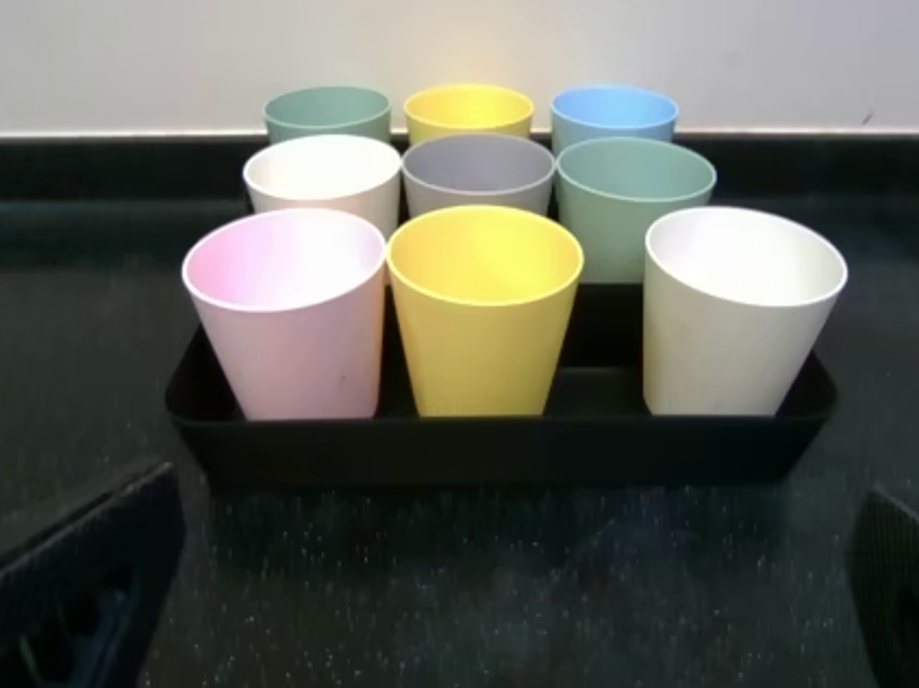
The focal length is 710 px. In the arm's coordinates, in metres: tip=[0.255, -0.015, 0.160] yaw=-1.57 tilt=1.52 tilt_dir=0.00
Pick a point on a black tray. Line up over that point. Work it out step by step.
Black tray: at (496, 446)
Spot straight below the gripper: below the image
Offset right in the image ≈ -0.001 m
Offset up in the image ≈ 0.139 m
Image right, in the arm's axes = (cos(yaw), sin(yaw)) = (cos(-1.57), sin(-1.57)) = (0.001, -1.000)
Image up, in the arm's axes = (-sin(yaw), cos(yaw)) = (1.000, 0.001)
Move = offset right × image right + offset up × image up = -0.001 × (0.001, -1.000) + 0.139 × (1.000, 0.001) = (0.139, 0.001) m
Target = tip + move = (0.255, -0.015) + (0.139, 0.001) = (0.394, -0.014) m
Length of the move = √(0.139² + 0.001²) = 0.139 m
Lined up before the move (within 0.02 m)? 0.139 ≥ 0.02, so no
